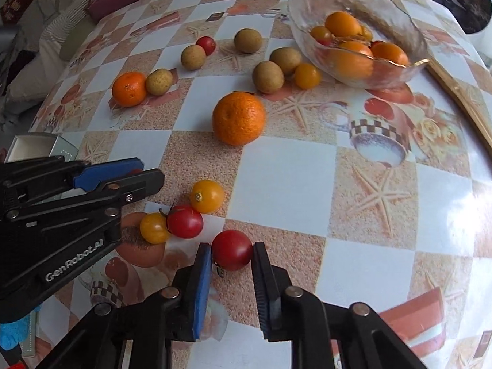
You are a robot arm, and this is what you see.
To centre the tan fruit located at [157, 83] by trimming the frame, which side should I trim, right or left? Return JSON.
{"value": "right"}
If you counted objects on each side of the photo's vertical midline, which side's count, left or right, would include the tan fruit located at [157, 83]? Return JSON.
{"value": "left"}
